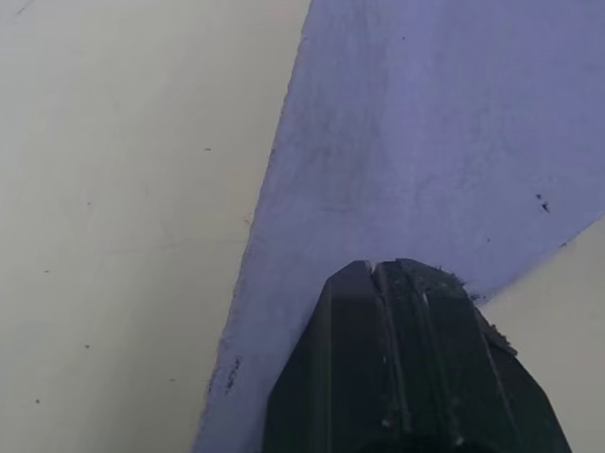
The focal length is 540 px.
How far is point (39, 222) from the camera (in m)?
0.114
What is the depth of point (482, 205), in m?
0.107
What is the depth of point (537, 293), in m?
0.101
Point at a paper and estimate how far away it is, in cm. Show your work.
Position in the image: (453, 133)
Opposite edges: (261, 189), (537, 263)
Span in the image = √((537 − 261)² + (263 − 189)²) = 286 px
True span ≈ 5.6 cm
Depth = focal length × true span ÷ span in the image = 540 × 5.6 ÷ 286 = 10.6 cm
